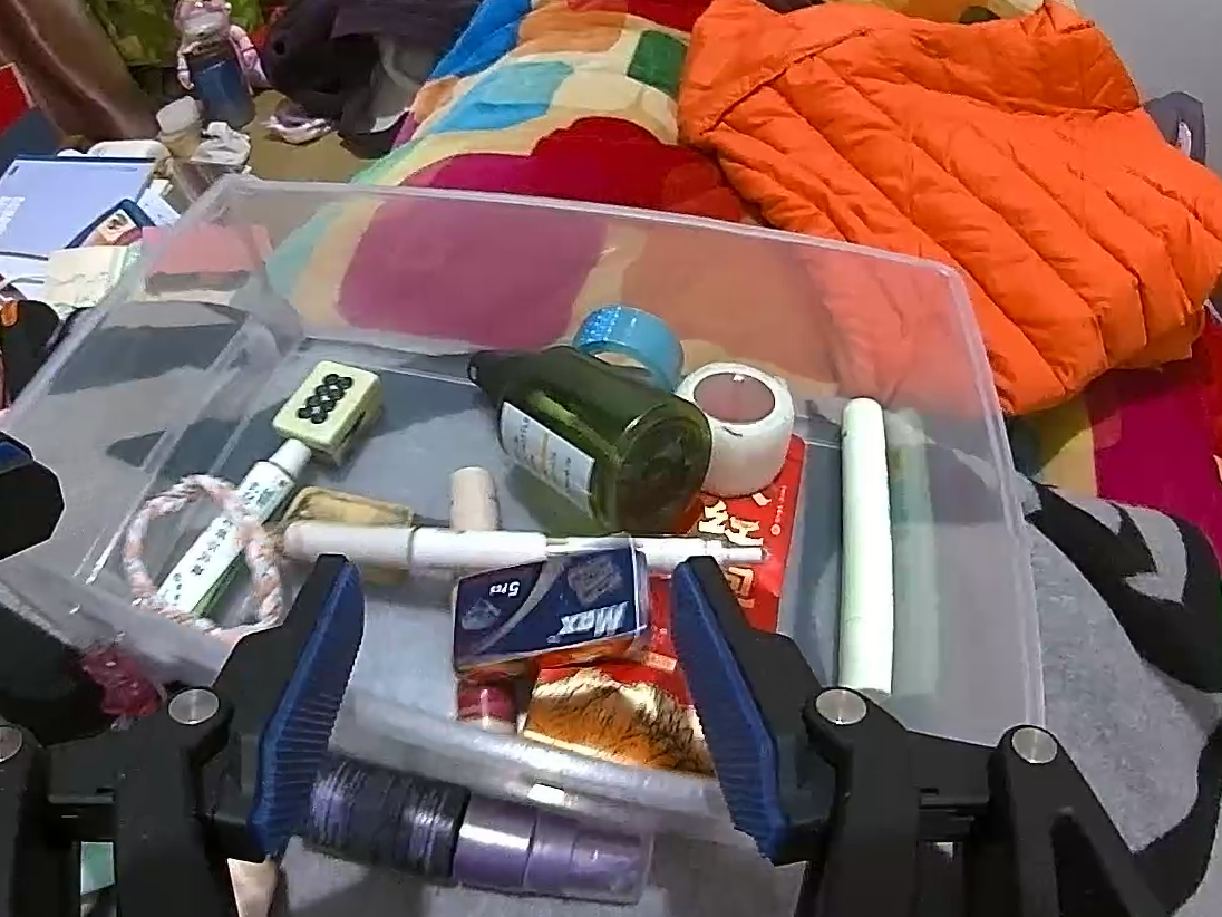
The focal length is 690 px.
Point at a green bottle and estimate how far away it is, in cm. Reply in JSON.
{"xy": [626, 451], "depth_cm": 16.8}
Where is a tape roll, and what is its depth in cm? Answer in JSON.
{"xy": [749, 411], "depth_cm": 20.0}
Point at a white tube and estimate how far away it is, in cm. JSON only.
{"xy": [867, 557], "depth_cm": 17.8}
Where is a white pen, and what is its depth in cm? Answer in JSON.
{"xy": [390, 547], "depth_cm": 18.0}
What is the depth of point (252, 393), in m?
0.259
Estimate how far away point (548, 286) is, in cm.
22.6
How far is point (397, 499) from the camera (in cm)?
22.3
